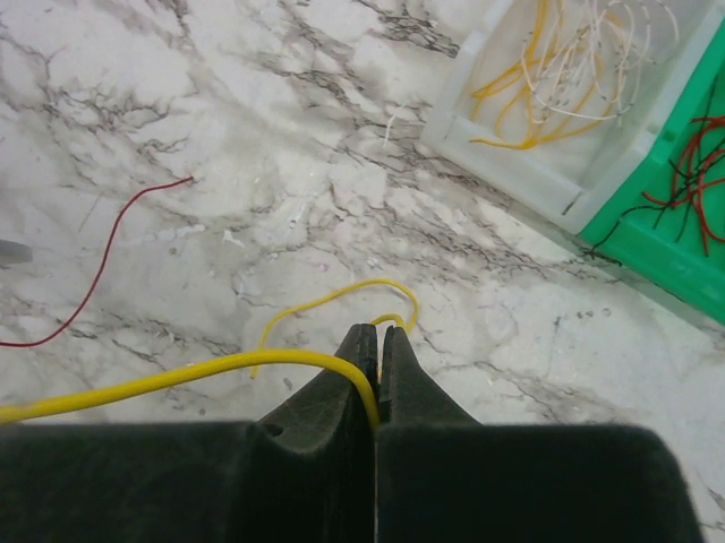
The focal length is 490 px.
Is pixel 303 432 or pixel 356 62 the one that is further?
pixel 356 62

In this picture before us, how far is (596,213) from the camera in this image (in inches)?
11.44

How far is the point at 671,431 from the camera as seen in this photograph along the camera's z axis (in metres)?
0.31

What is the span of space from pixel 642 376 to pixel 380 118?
256 millimetres

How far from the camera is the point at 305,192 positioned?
0.35m

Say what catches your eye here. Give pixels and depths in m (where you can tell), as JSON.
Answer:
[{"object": "yellow cable", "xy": [189, 372]}, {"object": "worktop", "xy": [144, 91], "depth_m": 0.363}]

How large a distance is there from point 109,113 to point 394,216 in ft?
0.71

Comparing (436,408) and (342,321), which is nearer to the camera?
(436,408)

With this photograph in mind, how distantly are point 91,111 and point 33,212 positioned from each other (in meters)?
0.08

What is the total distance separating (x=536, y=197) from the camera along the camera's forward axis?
30.4cm

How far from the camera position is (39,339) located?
0.34 metres

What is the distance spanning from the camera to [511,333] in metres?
0.33

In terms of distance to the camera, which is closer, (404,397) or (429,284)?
(404,397)

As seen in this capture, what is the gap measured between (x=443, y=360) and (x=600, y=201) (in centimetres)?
14.1

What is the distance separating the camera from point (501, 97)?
0.34m

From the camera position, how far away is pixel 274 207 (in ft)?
1.14

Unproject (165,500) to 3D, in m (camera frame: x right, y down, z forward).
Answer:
(-0.012, 0.015, 0.032)

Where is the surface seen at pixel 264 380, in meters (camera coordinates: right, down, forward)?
(-0.064, 0.072, 0.331)
